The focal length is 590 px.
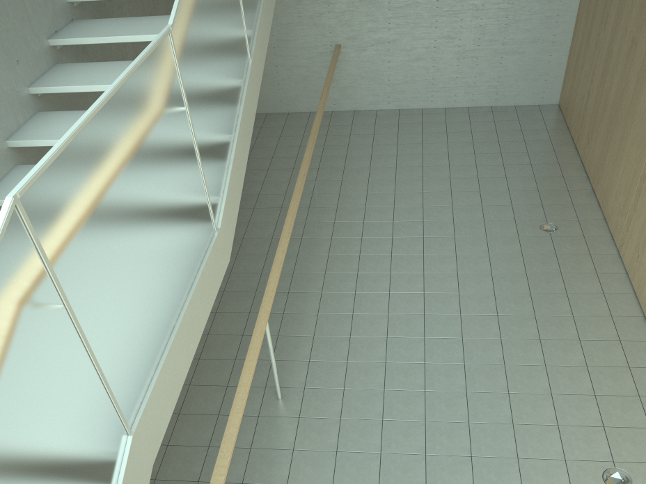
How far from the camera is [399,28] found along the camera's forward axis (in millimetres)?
8868

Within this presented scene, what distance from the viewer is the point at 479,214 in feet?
22.2

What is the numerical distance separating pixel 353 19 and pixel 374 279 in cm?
435

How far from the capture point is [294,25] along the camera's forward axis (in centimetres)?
900

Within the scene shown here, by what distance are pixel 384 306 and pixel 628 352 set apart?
210cm

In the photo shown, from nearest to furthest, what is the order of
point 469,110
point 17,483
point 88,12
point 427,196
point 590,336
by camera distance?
point 17,483
point 590,336
point 88,12
point 427,196
point 469,110

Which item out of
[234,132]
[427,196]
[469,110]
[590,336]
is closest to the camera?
[234,132]

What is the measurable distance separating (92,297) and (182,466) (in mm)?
2434

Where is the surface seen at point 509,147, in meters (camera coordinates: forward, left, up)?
(8.08, -2.36, 1.13)

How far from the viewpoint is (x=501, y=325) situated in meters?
5.16

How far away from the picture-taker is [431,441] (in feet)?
13.5

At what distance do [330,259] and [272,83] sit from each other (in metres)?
4.02

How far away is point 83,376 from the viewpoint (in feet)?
6.48

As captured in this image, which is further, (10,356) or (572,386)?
(572,386)

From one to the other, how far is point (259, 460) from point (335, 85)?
6438 mm

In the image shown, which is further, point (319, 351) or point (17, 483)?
point (319, 351)

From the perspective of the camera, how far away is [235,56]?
415 cm

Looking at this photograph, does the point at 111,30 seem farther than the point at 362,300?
No

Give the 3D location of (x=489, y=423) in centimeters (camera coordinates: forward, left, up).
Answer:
(422, -124, -131)

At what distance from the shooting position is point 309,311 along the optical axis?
18.1ft

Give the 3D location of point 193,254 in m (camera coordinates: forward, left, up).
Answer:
(3.15, 0.66, -0.07)

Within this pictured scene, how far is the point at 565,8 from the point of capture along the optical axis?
8537 mm

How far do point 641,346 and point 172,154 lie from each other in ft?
13.1
